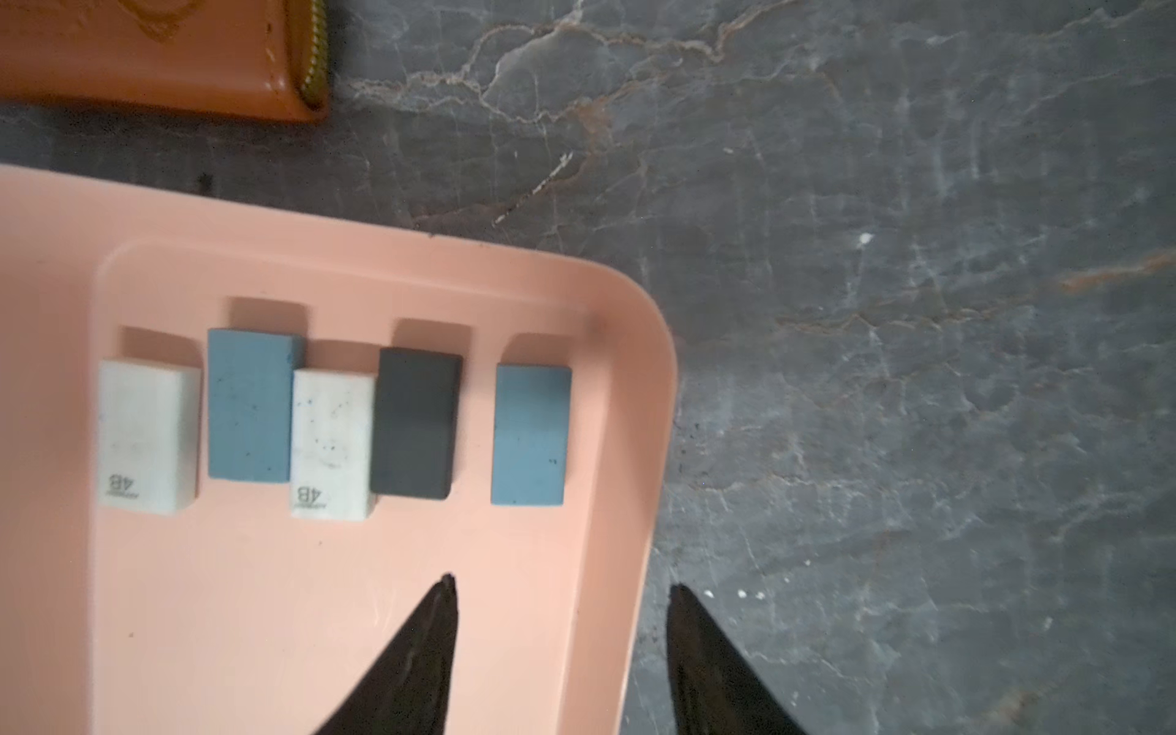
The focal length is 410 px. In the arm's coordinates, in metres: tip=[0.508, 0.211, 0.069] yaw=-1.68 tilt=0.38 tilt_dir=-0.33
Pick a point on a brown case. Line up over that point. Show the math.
Brown case: pixel (159, 56)
Spot straight below the gripper: (558, 511)
Gap right in the image ≈ -0.102 m
Gap up in the image ≈ 0.123 m
Image right, in the arm's axes = (cos(yaw), sin(yaw)) = (cos(-1.68), sin(-1.68)) = (-0.109, -0.994)
Image up, in the arm's axes = (-sin(yaw), cos(yaw)) = (0.994, -0.109)
Move = gap right × image right + gap up × image up = -0.102 × (-0.109, -0.994) + 0.123 × (0.994, -0.109) = (0.133, 0.088) m
Target = tip + move = (0.508, 0.211) + (0.133, 0.088) = (0.641, 0.299) m
Distance to move = √(0.133² + 0.088²) = 0.159 m
Already lined up (within 0.02 m)? 0.159 ≥ 0.02, so no
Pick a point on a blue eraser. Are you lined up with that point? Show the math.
Blue eraser: pixel (530, 435)
Spot straight below the gripper: (558, 511)
Gap right in the image ≈ -0.010 m
Gap up in the image ≈ 0.026 m
Image right, in the arm's axes = (cos(yaw), sin(yaw)) = (cos(-1.68), sin(-1.68)) = (-0.109, -0.994)
Image up, in the arm's axes = (-sin(yaw), cos(yaw)) = (0.994, -0.109)
Move = gap right × image right + gap up × image up = -0.010 × (-0.109, -0.994) + 0.026 × (0.994, -0.109) = (0.027, 0.007) m
Target = tip + move = (0.508, 0.211) + (0.027, 0.007) = (0.535, 0.218) m
Distance to move = √(0.027² + 0.007²) = 0.028 m
Lined up (within 0.02 m)? 0.028 ≥ 0.02, so no
